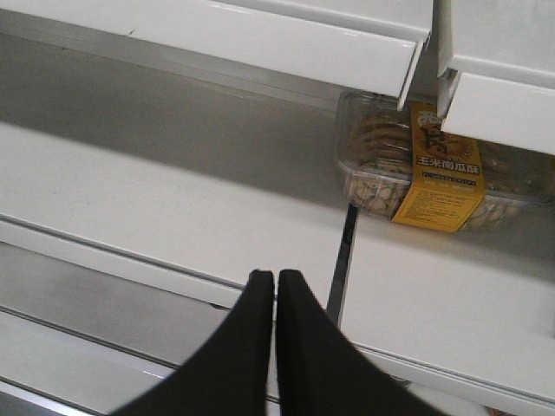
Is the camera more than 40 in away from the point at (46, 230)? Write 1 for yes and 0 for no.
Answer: 0
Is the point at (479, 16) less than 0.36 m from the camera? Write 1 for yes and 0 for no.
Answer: 1
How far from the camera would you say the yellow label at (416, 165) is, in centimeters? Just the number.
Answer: 44.4
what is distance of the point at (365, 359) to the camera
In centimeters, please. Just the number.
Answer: 7.5
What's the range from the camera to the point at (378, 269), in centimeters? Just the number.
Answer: 46.1
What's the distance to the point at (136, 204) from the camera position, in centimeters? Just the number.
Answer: 50.0
